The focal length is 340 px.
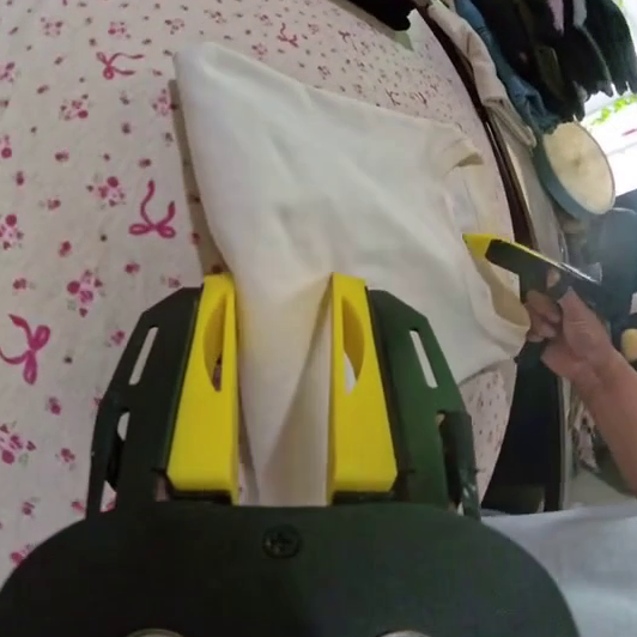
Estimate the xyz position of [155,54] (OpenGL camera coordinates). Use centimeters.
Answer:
(-10.1, 16.5, -15.4)

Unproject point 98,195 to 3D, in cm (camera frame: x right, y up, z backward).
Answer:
(-10.4, 5.7, -13.1)

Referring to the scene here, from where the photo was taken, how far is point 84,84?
12.5cm

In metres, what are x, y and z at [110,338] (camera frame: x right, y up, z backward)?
(-0.091, -0.011, -0.131)

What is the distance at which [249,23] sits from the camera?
0.686 ft

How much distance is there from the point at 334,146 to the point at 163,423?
0.221 m

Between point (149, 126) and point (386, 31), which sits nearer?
point (149, 126)

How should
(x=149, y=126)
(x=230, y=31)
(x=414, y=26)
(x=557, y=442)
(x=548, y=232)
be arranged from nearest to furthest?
(x=149, y=126), (x=230, y=31), (x=414, y=26), (x=557, y=442), (x=548, y=232)

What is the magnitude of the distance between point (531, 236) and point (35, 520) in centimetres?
71.0

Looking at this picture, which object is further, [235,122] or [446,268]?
[446,268]

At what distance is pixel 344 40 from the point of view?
0.294m

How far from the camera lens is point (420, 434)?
7.6 cm

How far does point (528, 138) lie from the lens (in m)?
0.663

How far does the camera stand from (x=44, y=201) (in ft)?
0.374

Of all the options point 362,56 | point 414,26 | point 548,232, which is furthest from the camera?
point 548,232

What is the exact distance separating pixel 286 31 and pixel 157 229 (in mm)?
240

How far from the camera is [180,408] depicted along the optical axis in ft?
0.247

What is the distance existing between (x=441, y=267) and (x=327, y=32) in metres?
0.274

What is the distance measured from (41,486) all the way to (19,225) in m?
0.114

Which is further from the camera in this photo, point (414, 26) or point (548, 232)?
point (548, 232)

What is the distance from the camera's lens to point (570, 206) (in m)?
0.739

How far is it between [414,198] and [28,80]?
11.77 inches

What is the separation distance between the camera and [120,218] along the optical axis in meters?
0.138
